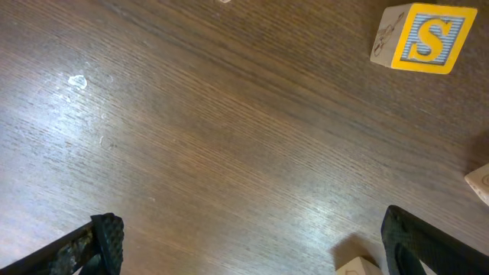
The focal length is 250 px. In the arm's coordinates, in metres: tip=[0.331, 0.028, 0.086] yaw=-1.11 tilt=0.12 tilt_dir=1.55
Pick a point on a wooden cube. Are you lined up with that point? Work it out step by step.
Wooden cube: pixel (477, 176)
Spot straight below the gripper: (258, 133)
Offset right in the picture ≈ 0.155 m
Offset up in the picture ≈ -0.022 m
Picture right, in the arm's axes = (cos(yaw), sin(yaw)) = (cos(-1.11), sin(-1.11)) = (0.445, -0.896)
Picture up, in the arm's axes = (-sin(yaw), cos(yaw)) = (0.896, 0.445)
Move = offset right × picture right + offset up × picture up = 0.155 × (0.445, -0.896) + (-0.022) × (0.896, 0.445) = (0.049, -0.149) m
New position = tip + move = (0.331, 0.028) + (0.049, -0.149) = (0.380, -0.121) m
Distance to move = √(0.049² + (-0.149)²) = 0.157 m
Lined up (within 0.02 m)? 0.157 ≥ 0.02, so no
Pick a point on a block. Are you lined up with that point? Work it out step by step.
Block: pixel (423, 29)
Spot straight below the gripper: (258, 133)
Offset right in the picture ≈ 0.079 m
Offset up in the picture ≈ 0.071 m
Picture right, in the arm's axes = (cos(yaw), sin(yaw)) = (cos(-1.11), sin(-1.11)) = (0.445, -0.896)
Picture up, in the arm's axes = (-sin(yaw), cos(yaw)) = (0.896, 0.445)
Move = offset right × picture right + offset up × picture up = 0.079 × (0.445, -0.896) + 0.071 × (0.896, 0.445) = (0.099, -0.039) m
New position = tip + move = (0.331, 0.028) + (0.099, -0.039) = (0.430, -0.011) m
Distance to move = √(0.099² + (-0.039)²) = 0.106 m
Lined up (within 0.02 m)? 0.106 ≥ 0.02, so no
